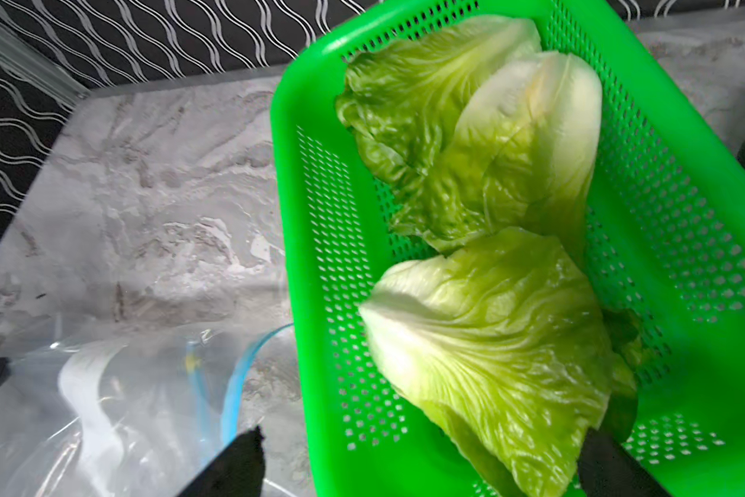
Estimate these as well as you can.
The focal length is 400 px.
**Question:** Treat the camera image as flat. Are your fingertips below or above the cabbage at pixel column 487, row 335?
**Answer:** below

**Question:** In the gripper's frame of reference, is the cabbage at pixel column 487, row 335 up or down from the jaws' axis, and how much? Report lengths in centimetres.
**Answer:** 4.6 cm down

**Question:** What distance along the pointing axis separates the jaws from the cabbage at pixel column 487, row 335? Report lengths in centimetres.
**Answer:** ~9.6 cm

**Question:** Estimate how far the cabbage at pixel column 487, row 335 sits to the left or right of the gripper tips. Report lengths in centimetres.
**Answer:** 3.0 cm right

